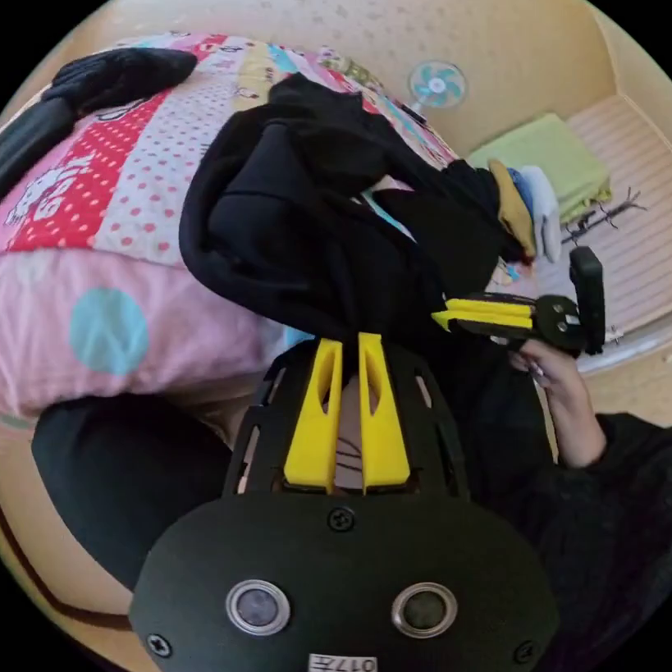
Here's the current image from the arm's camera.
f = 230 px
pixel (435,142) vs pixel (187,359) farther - pixel (435,142)
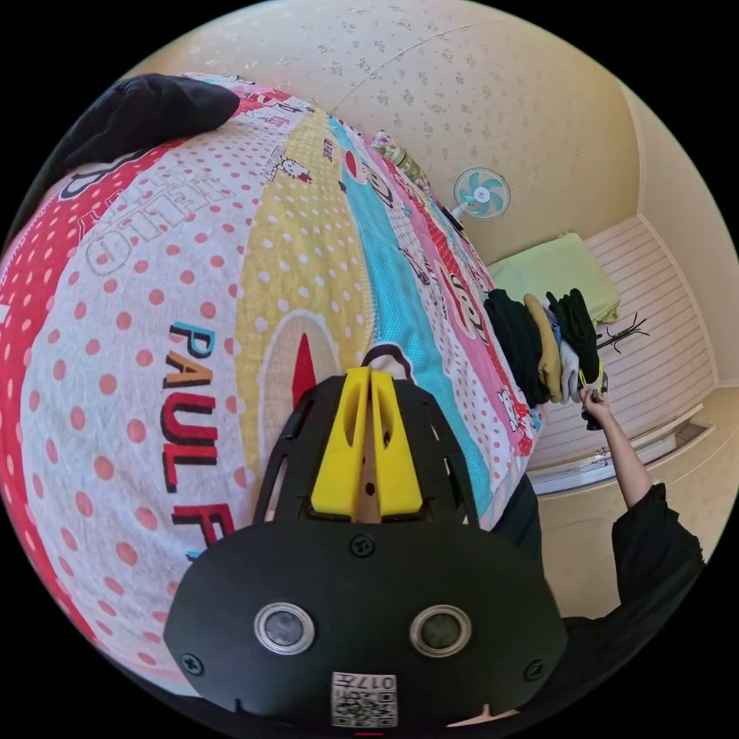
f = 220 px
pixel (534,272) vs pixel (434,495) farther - pixel (534,272)
